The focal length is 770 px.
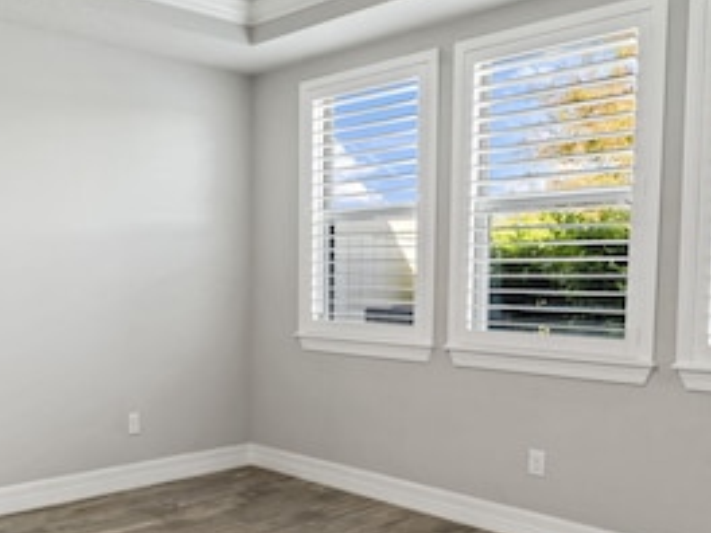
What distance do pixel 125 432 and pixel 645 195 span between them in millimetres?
2949

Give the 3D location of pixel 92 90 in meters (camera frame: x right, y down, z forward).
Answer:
(-1.51, -1.02, 4.17)

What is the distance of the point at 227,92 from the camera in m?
4.99

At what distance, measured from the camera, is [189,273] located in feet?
15.7

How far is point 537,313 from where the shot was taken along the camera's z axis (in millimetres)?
4056

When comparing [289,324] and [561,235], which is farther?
[289,324]

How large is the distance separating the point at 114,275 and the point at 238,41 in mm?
1552

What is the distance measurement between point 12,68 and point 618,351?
325cm

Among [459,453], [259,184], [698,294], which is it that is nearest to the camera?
[698,294]

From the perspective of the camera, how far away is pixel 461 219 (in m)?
4.24

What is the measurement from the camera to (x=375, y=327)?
4.61m

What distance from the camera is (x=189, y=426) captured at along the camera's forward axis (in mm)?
4804

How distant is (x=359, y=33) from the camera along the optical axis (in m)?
4.38

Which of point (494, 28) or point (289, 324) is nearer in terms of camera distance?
point (494, 28)

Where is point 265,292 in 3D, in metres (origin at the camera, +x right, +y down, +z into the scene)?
(-0.63, 0.17, 5.14)

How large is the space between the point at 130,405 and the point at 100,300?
26.3 inches

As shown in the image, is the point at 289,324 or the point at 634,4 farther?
the point at 289,324

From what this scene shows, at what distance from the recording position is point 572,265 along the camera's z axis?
397 cm

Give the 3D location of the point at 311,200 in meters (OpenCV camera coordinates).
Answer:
(-0.31, -0.42, 4.89)

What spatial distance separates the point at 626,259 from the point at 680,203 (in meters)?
0.32

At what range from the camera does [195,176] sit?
4.80 m

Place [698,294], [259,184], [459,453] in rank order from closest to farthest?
[698,294] < [459,453] < [259,184]

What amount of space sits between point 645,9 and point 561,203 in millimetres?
902
